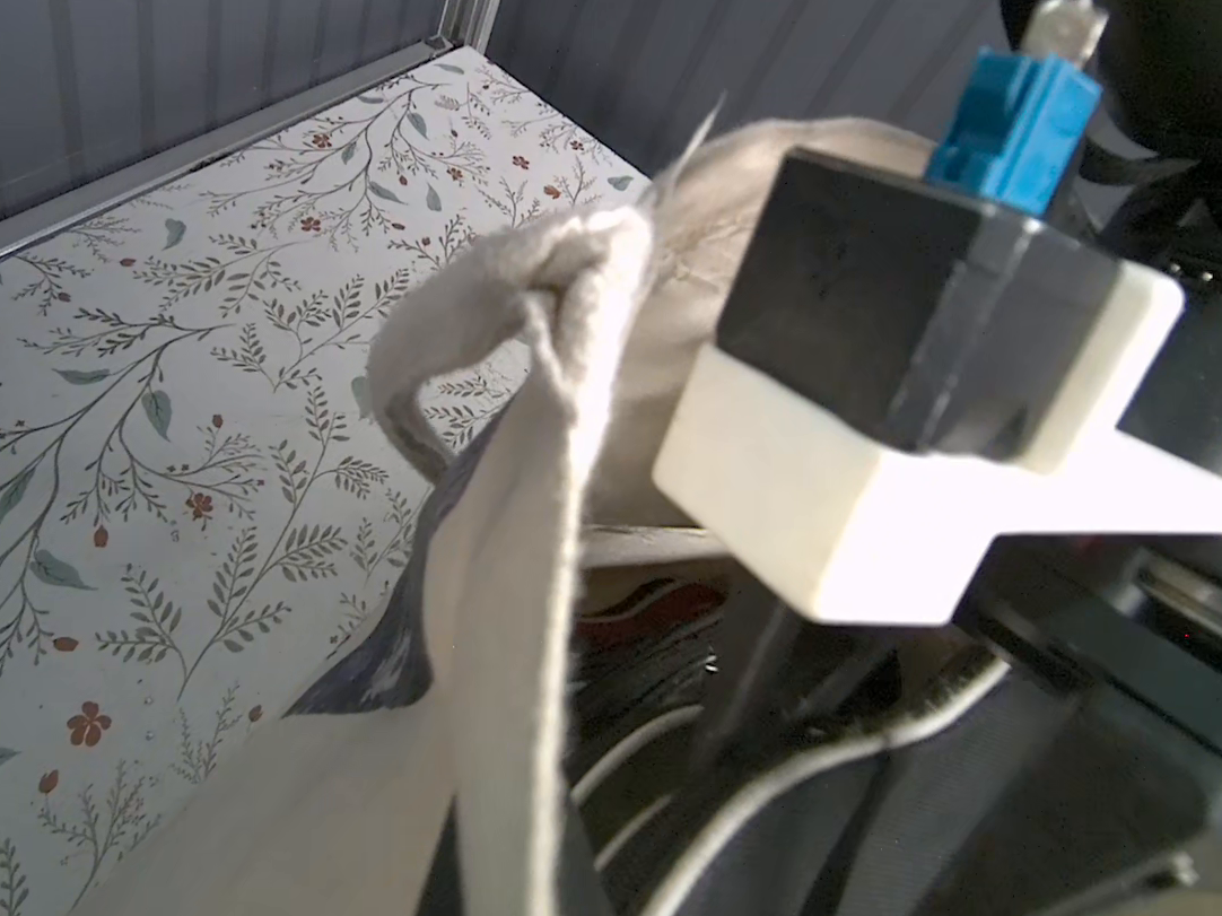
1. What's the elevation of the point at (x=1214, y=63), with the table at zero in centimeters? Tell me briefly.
Its height is 36.2 centimeters.
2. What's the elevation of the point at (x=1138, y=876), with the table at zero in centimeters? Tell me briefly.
Its height is 29.7 centimeters.
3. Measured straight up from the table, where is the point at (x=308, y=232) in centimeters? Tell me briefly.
Its height is 0.0 centimeters.
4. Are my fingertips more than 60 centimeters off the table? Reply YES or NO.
NO
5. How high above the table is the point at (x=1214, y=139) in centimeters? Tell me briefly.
Its height is 35.3 centimeters.
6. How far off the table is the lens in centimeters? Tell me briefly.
It's 38.7 centimeters up.
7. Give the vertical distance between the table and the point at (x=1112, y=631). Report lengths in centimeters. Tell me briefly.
It's 30.7 centimeters up.
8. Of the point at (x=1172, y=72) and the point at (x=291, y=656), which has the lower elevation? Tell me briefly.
It's the point at (x=291, y=656).
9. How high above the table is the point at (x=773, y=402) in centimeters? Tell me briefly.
It's 33.4 centimeters up.
